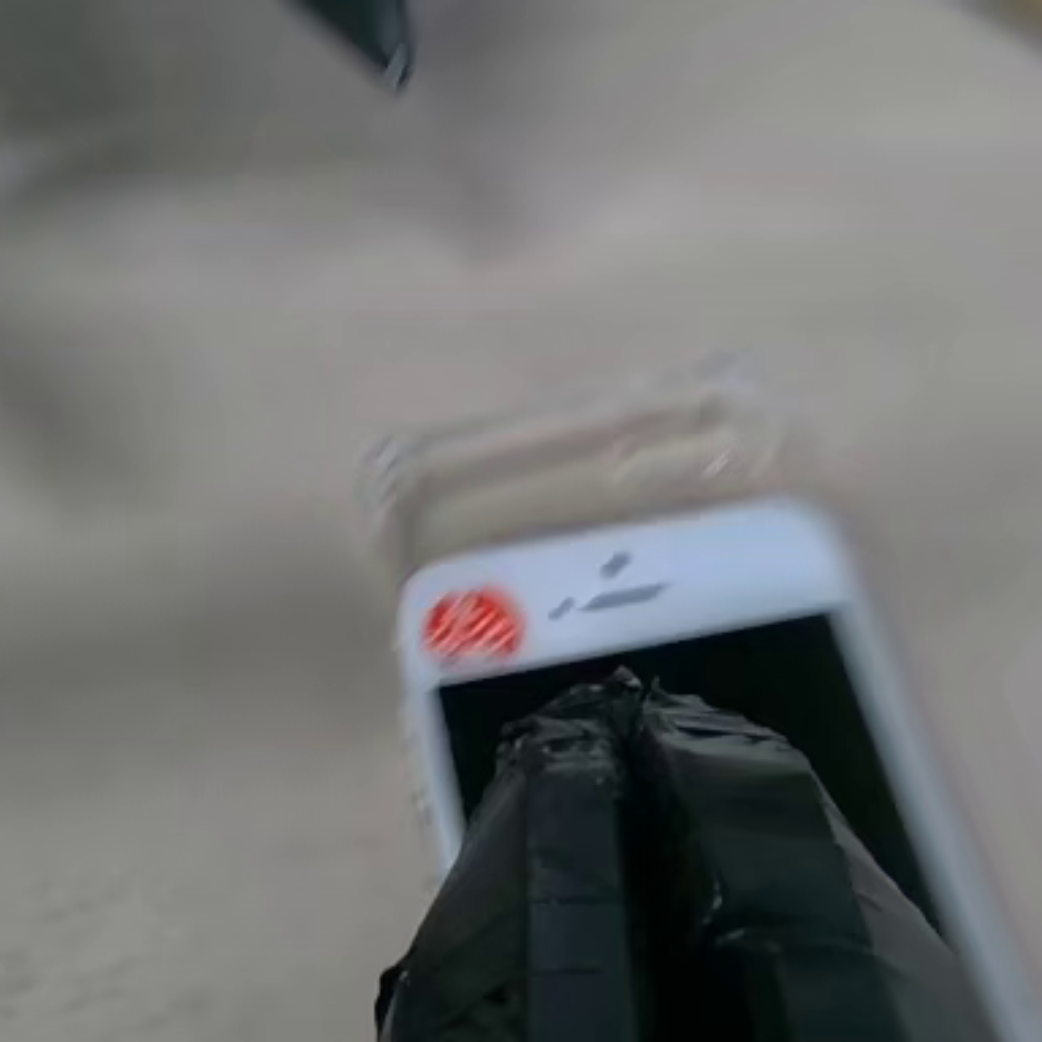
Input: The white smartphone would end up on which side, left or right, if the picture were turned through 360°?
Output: right
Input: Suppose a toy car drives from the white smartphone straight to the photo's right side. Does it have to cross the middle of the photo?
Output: no
